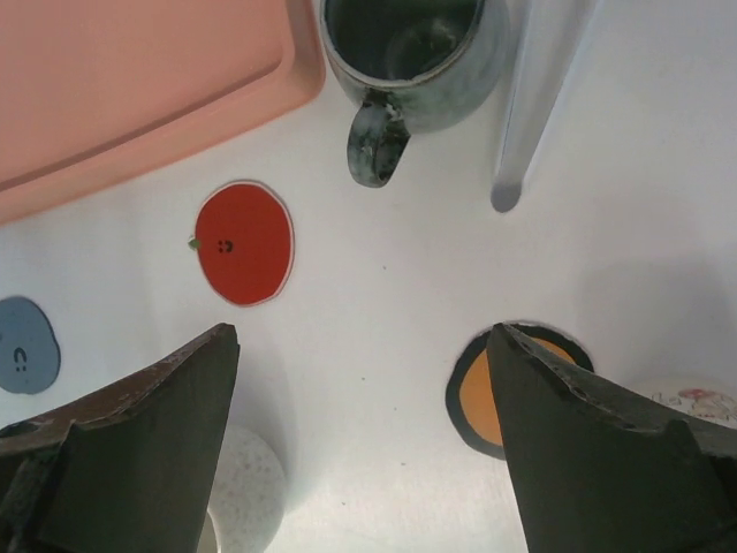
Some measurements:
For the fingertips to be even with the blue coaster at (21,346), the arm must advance 0.139 m.
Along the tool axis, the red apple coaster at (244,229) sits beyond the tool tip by 0.168 m.
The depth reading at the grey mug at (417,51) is 0.307 m.
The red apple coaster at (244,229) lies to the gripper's left.
